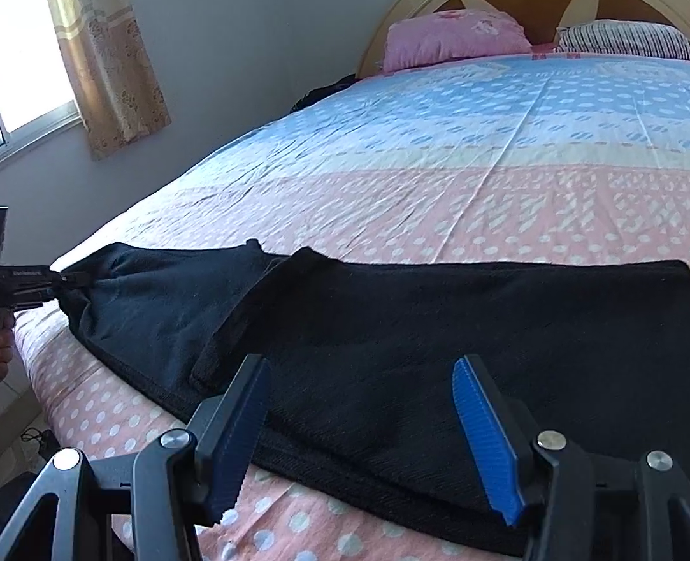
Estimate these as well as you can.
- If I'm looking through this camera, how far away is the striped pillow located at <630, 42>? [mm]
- 923 millimetres
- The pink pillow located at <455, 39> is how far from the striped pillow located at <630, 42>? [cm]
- 67.8 centimetres
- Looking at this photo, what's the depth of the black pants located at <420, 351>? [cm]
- 18.6 centimetres
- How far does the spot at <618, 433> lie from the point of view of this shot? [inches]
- 4.3 inches
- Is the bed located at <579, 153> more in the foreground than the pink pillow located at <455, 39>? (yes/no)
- yes
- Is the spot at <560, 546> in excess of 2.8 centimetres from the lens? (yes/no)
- yes
